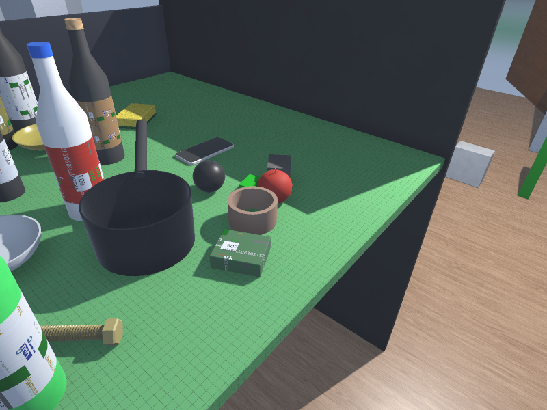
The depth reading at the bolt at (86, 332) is 46.8 centimeters.
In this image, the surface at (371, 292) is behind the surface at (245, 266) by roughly 73.5 centimeters.
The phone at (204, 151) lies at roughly 91.4 centimeters from the camera.
